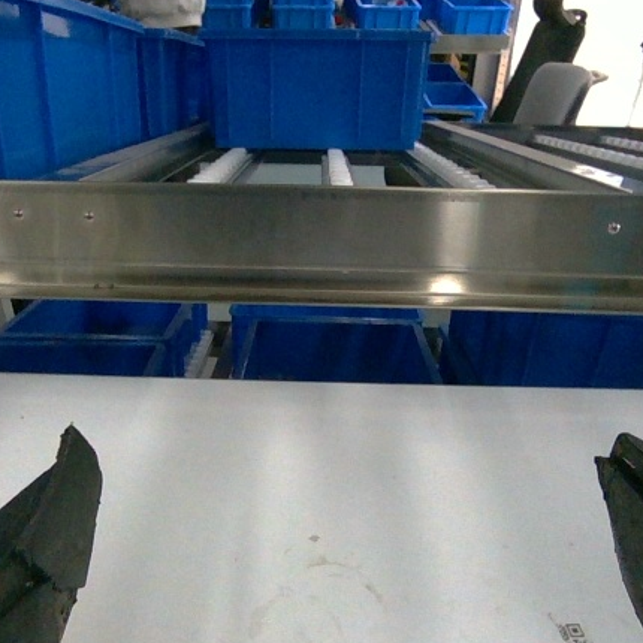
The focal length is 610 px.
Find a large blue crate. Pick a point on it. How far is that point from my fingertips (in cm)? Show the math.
Where the fingertips would meet: pixel (351, 468), depth ≈ 10.0 cm
Large blue crate: pixel (281, 102), depth ≈ 89.9 cm
Forward = object depth - fingertip depth = 89.9 - 10.0 = 79.9 cm
Right of the fingertips ≈ -3.4 cm
Down from the fingertips ≈ -36.4 cm
Distance = √(forward² + right² + down²) = √(79.9² + (-3.4)² + (-36.4)²) = 87.9 cm
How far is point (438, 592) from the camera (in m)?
0.370
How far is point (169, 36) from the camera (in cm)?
88.7
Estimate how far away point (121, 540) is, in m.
0.402
